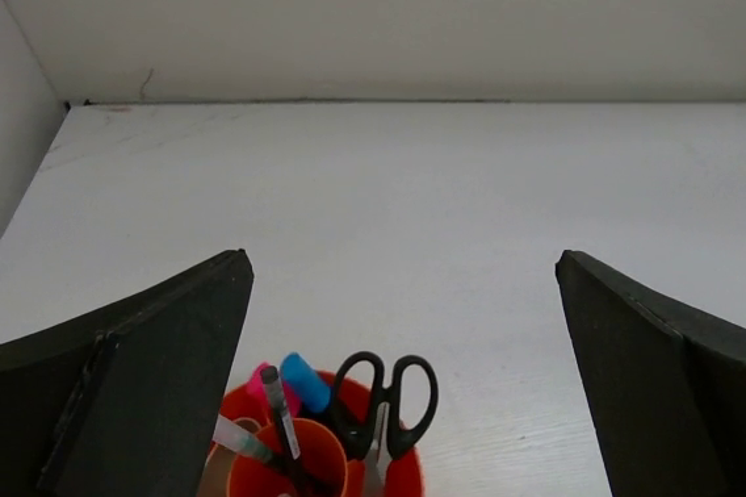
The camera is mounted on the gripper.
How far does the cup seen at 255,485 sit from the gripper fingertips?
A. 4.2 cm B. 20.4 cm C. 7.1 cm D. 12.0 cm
B

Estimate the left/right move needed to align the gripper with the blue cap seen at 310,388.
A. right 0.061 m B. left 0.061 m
B

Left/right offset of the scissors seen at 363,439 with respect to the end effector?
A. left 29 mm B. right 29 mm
A

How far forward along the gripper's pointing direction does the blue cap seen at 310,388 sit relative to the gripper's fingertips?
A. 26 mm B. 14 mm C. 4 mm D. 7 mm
A

